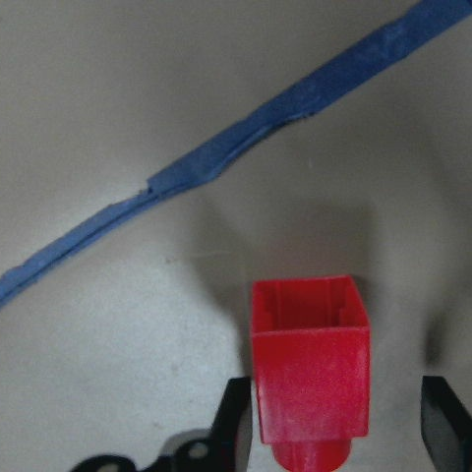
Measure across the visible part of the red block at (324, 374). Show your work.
Physical size ≈ 3.0 cm
Edge pixels: (255, 374), (369, 374)
Size in the image = 369 - 255 = 114 px
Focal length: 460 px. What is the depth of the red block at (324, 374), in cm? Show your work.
Depth = focal length · physical size / size in the image = 460 · 3.0 / 114 = 12.1 cm
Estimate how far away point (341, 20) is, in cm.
12.0
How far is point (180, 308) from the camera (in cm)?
14.7
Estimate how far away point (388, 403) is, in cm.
16.7
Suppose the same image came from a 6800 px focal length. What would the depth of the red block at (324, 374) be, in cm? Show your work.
Depth = focal length · physical size / size in the image = 6800 · 3.0 / 114 = 178.9 cm
